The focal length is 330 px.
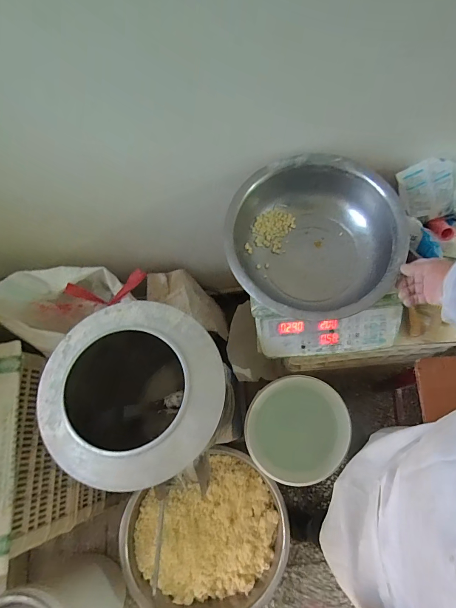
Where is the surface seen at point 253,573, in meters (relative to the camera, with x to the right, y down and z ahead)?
(0.096, 0.923, 1.004)

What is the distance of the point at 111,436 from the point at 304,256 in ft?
2.165

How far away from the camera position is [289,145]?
0.706 metres

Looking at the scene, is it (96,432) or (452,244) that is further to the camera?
(96,432)

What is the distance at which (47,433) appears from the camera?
633 millimetres

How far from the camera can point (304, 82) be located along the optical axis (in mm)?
536

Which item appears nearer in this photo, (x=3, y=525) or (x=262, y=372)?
(x=3, y=525)

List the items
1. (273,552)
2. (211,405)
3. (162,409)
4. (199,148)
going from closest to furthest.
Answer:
(211,405)
(199,148)
(162,409)
(273,552)

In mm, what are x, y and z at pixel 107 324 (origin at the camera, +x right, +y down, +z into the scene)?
(-223, 50, 682)

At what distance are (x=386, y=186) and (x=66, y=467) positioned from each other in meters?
0.786

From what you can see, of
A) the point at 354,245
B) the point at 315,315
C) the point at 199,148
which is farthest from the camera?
the point at 199,148

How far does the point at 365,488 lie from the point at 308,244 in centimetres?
53.1

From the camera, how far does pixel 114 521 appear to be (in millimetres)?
1169

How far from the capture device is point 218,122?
0.706 m

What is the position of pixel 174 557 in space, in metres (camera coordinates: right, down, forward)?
(-0.166, 0.852, 1.030)

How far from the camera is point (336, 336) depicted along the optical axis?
2.291ft

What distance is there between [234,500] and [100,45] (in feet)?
4.079

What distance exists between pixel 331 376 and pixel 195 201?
801mm

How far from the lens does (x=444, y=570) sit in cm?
17.0

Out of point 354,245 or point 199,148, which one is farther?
point 199,148

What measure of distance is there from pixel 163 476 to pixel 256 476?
26.92 inches

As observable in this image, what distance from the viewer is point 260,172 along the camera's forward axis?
2.207ft

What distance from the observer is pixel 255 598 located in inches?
37.18
